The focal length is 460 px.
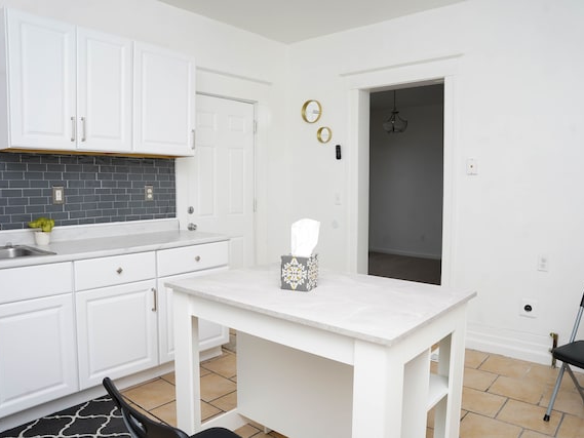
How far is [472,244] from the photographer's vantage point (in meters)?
3.81

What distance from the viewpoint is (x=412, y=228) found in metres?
8.24

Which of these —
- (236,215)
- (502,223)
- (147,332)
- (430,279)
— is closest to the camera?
(147,332)

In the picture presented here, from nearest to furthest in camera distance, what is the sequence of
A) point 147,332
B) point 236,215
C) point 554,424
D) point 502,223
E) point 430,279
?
point 554,424
point 147,332
point 502,223
point 236,215
point 430,279

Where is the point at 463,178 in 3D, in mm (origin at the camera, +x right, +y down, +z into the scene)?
(1438, -335, 3842)

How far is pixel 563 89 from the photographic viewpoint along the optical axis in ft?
10.9

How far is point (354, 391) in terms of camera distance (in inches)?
60.4

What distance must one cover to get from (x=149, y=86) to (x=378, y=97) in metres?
4.52

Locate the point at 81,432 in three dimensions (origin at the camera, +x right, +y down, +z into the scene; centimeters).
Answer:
(-115, 117, 254)

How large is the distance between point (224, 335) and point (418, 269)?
13.8 ft

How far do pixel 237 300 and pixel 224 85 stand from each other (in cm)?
299

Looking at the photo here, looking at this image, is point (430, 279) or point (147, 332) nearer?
point (147, 332)

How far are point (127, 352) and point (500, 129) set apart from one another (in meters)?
3.20

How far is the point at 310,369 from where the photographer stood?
217cm

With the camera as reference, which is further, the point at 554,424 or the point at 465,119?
the point at 465,119

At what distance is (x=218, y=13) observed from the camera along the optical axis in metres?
4.07

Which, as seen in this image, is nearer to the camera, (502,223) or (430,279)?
(502,223)

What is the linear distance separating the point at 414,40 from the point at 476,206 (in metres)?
1.56

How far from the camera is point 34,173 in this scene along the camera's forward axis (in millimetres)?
3110

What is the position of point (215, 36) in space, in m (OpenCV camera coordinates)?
(-0.70, -1.67, 4.24)

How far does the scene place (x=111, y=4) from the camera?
3478 millimetres

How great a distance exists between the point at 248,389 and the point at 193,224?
6.56 feet

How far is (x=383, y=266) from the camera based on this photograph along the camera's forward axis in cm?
728
